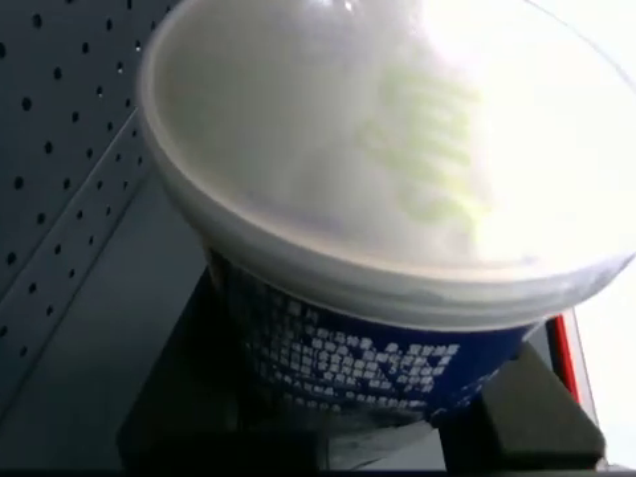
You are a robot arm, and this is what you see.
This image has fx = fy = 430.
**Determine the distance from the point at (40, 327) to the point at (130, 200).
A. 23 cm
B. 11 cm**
B

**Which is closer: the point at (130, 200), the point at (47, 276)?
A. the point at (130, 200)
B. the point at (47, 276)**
B

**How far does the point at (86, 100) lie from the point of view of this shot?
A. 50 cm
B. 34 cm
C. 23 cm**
C

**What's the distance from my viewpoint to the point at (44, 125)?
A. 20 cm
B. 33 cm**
A

